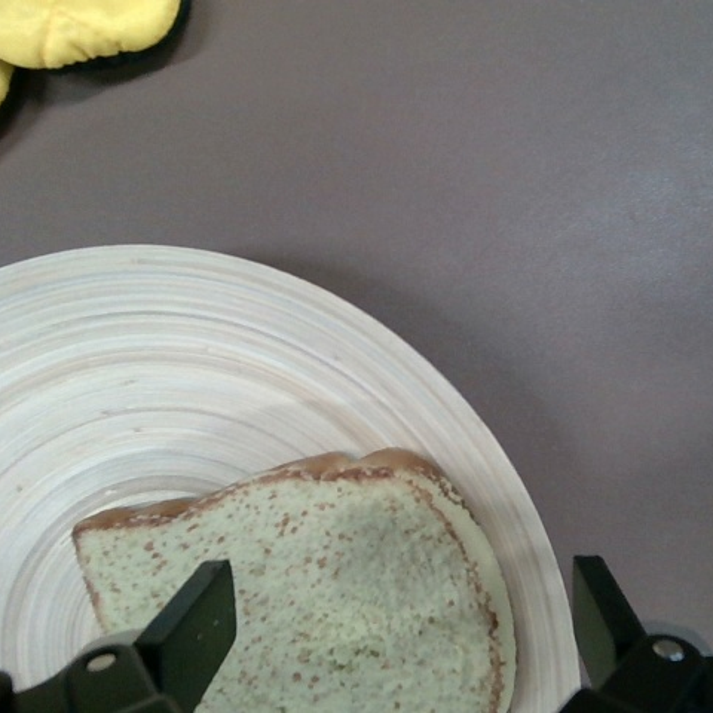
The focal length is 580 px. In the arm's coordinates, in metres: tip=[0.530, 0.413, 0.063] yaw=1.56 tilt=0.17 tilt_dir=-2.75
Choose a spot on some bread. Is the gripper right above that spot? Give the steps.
Bread: at (373, 608)
Where the gripper would land: (411, 549)
Offset right in the image ≈ -0.013 m
Offset up in the image ≈ -0.020 m
Image right, in the arm's axes = (cos(yaw), sin(yaw)) = (cos(1.56), sin(1.56)) = (0.011, 1.000)
Image up, in the arm's axes = (-sin(yaw), cos(yaw)) = (-1.000, 0.011)
Move = offset right × image right + offset up × image up = -0.013 × (0.011, 1.000) + (-0.020) × (-1.000, 0.011) = (0.020, -0.013) m
New position = tip + move = (0.530, 0.413) + (0.020, -0.013) = (0.550, 0.400) m
Distance to move = √(0.020² + (-0.013)²) = 0.024 m
Lined up (within 0.02 m)? 0.024 ≥ 0.02, so no
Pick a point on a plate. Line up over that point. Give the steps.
Plate: at (135, 372)
Where the gripper would land: (411, 549)
Offset right in the image ≈ -0.101 m
Offset up in the image ≈ 0.058 m
Image right, in the arm's axes = (cos(yaw), sin(yaw)) = (cos(1.56), sin(1.56)) = (0.011, 1.000)
Image up, in the arm's axes = (-sin(yaw), cos(yaw)) = (-1.000, 0.011)
Move = offset right × image right + offset up × image up = -0.101 × (0.011, 1.000) + 0.058 × (-1.000, 0.011) = (-0.059, -0.100) m
New position = tip + move = (0.530, 0.413) + (-0.059, -0.100) = (0.471, 0.313) m
Distance to move = √((-0.059)² + (-0.100)²) = 0.116 m
Already lined up (within 0.02 m)? 0.116 ≥ 0.02, so no
